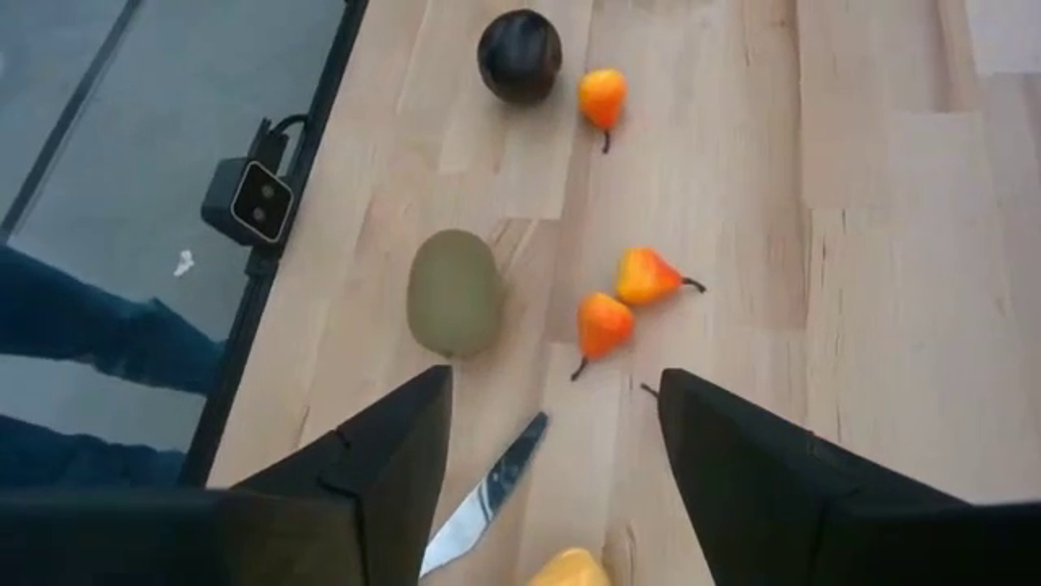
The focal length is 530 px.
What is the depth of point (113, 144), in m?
1.651
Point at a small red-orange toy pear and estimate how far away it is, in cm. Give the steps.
Position in the image: (648, 282)
Edge pixels: (652, 249), (662, 297)
Apparent span = sqrt((662 - 652)**2 + (297 - 249)**2) = 49 px
Real span ~ 2.6 cm
Distance from the camera = focal length * real span / apparent span = 530 * 2.6 / 49 = 28.1 cm
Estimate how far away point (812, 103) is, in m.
0.320
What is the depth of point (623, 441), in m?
0.275
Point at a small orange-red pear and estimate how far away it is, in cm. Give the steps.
Position in the image: (605, 316)
Edge pixels: (579, 335), (626, 340)
Apparent span = sqrt((626 - 579)**2 + (340 - 335)**2) = 47 px
Real span ~ 2.5 cm
Distance from the camera = focal length * real span / apparent span = 530 * 2.5 / 47 = 28.2 cm
